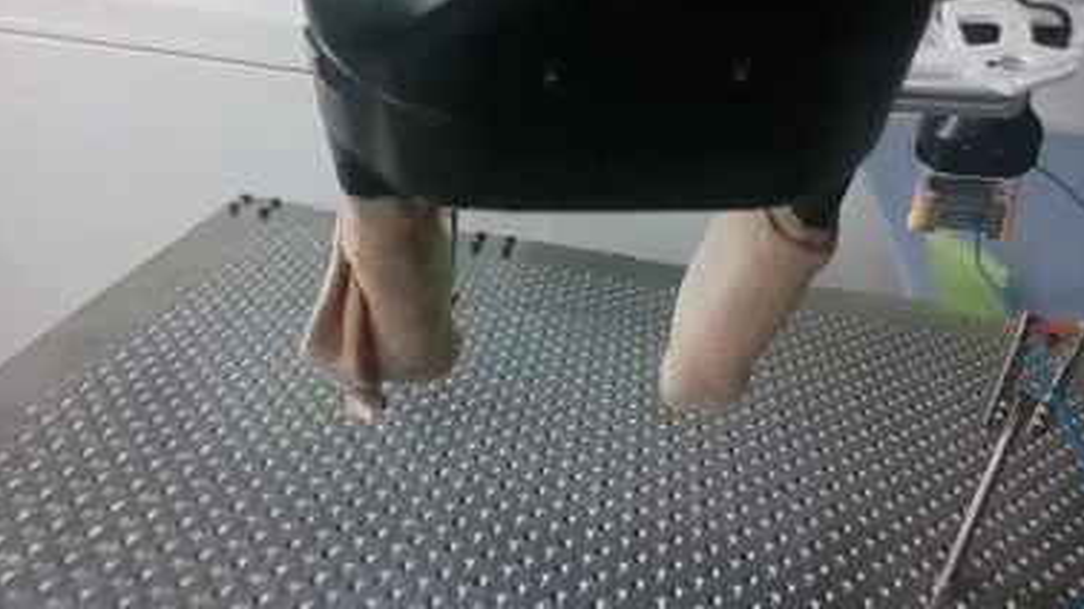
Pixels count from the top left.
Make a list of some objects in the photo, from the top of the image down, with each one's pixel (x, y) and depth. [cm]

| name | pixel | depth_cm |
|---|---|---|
| metal rod | [996, 409] | 43.4 |
| metal rod | [947, 578] | 47.9 |

